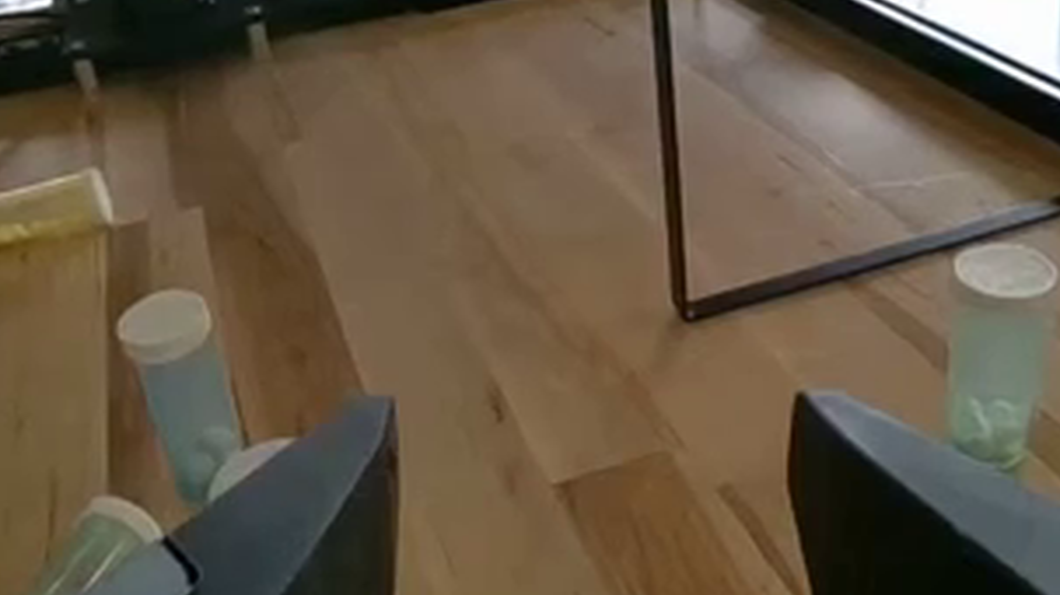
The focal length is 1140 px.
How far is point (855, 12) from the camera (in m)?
0.629
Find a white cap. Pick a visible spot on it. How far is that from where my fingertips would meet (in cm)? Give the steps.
Where the fingertips would meet: at (616, 435), depth ≈ 10.9 cm
White cap: at (169, 323), depth ≈ 33.2 cm
Forward = object depth - fingertip depth = 33.2 - 10.9 = 22.3 cm
Right of the fingertips ≈ -10.9 cm
Down from the fingertips ≈ 0.5 cm
Total distance = √(forward² + right² + down²) = √(22.3² + (-10.9)² + 0.5²) = 24.8 cm
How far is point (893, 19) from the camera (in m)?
0.597
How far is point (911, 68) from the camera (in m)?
0.583
